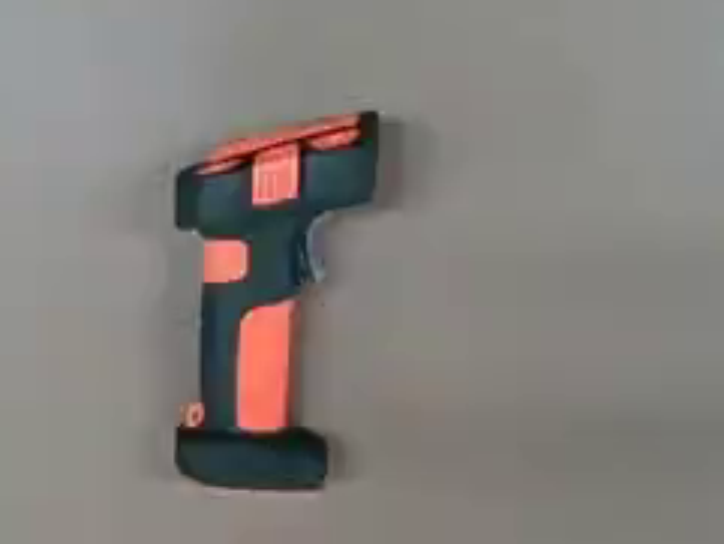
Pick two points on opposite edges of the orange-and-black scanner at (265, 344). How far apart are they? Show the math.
Physical size ≈ 18.0 cm
Edges: (256, 486), (280, 130)
Size in pixels = √((280 - 256)² + (486 - 130)²) = 357 px
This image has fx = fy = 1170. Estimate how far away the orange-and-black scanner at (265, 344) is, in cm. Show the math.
Depth = focal length × physical size / size in pixels = 1170 × 18.0 / 357 = 59.0 cm
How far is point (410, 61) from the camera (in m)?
0.592
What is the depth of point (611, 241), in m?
0.605
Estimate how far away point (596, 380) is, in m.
0.617
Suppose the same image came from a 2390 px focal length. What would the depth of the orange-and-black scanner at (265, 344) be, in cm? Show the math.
Depth = focal length × physical size / size in pixels = 2390 × 18.0 / 357 = 120.5 cm
